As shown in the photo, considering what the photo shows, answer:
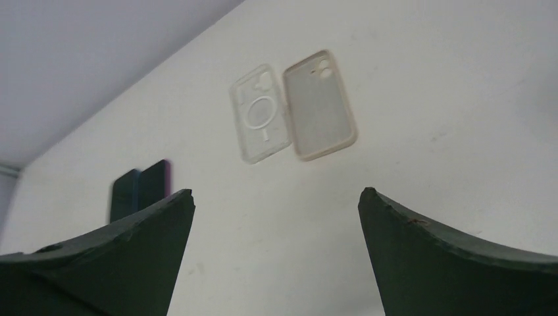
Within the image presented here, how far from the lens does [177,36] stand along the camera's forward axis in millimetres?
610

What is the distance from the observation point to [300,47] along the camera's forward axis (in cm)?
42.3

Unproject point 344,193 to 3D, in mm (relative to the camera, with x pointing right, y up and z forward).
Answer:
(69, -35, 300)

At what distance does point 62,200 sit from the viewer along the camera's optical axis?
611 mm

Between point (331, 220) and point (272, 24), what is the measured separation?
1.163ft

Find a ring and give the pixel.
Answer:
[260,112]

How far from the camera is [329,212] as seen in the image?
300 millimetres

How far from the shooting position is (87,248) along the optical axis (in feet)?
0.239

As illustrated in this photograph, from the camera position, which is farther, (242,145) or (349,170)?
(242,145)

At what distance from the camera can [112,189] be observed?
517mm

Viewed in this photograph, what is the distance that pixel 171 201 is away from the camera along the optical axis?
0.395 feet

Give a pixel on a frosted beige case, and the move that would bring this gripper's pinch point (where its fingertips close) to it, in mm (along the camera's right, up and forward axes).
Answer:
(320, 105), offset (54, 88, 210)

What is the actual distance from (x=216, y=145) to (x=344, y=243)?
0.241 metres

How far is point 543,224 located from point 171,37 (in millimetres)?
666

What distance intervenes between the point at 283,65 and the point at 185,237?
0.342 metres

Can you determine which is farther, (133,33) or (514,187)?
(133,33)

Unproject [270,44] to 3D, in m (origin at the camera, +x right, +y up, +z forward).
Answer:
(-0.014, 0.189, 0.461)

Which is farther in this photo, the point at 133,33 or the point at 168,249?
the point at 133,33

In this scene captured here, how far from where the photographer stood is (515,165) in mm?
234
